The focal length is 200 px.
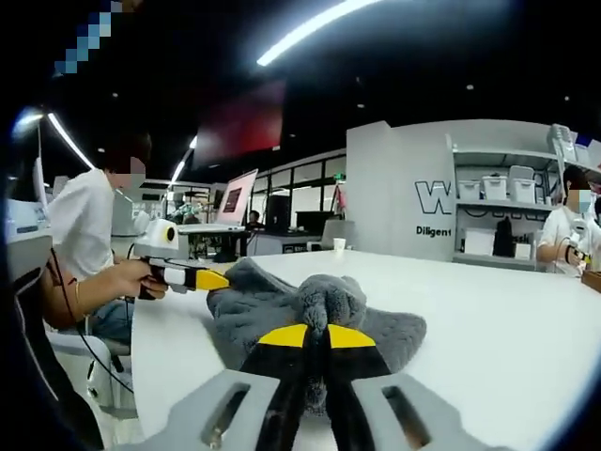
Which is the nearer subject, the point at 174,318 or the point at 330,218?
the point at 174,318

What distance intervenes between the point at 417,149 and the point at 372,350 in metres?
3.148

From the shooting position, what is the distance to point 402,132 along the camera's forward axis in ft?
8.525

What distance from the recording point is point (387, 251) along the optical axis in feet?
8.749

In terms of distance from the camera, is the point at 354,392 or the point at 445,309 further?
the point at 445,309

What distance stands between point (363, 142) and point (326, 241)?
1694mm

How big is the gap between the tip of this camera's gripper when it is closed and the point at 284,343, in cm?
5.2

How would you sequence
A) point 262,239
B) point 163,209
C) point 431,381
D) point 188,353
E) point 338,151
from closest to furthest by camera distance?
point 431,381 < point 188,353 < point 262,239 < point 338,151 < point 163,209

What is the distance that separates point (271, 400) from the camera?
4.4 centimetres

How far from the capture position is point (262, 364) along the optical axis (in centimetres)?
6.5

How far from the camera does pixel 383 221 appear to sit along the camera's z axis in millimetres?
2679

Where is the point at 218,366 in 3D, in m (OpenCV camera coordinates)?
(-0.100, 0.144, 0.163)

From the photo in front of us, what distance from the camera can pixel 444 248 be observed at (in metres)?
2.258

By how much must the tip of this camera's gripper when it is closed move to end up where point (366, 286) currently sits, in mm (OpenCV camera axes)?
(142, 86, 384)

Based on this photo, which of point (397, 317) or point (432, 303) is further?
point (432, 303)

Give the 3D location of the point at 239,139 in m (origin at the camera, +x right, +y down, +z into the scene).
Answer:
(-0.303, -0.407, 0.746)

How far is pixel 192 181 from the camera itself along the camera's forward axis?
17.437 ft

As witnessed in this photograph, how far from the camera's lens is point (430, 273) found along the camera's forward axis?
636 mm

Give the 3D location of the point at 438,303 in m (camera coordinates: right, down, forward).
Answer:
(0.283, 0.155, 0.354)

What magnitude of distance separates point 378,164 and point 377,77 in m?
1.310

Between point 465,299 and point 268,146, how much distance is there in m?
0.799

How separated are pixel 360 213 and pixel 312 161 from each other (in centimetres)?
219.0

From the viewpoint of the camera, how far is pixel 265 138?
27.24 inches

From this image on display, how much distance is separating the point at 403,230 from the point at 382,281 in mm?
2403

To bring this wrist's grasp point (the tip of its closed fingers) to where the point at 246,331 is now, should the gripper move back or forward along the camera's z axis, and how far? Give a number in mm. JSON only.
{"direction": "forward", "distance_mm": 52}

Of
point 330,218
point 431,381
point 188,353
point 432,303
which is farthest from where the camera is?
point 330,218

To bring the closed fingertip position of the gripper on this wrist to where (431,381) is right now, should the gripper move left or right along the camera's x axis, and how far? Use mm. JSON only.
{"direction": "right", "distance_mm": 118}
